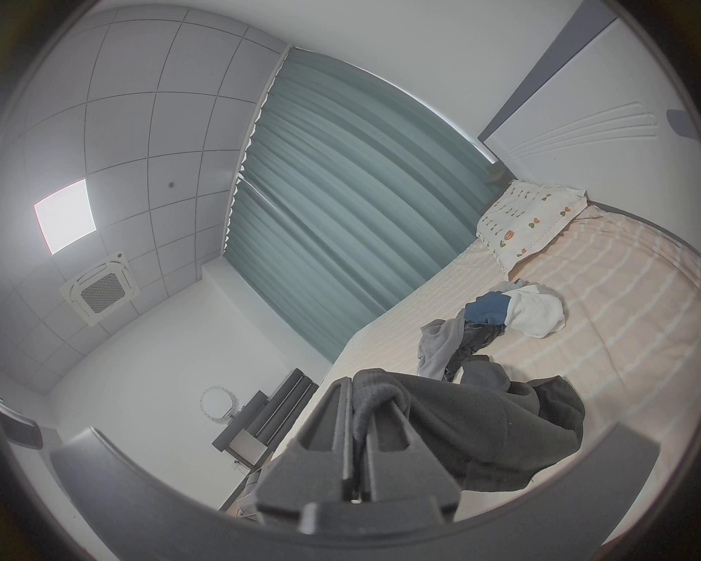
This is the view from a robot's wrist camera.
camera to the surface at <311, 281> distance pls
About 2.41 m.
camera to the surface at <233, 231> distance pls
About 2.68 m.
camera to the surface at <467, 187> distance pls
About 1.25 m.
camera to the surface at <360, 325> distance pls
About 2.40 m.
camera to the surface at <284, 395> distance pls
About 2.45 m.
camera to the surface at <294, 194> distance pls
About 1.92 m.
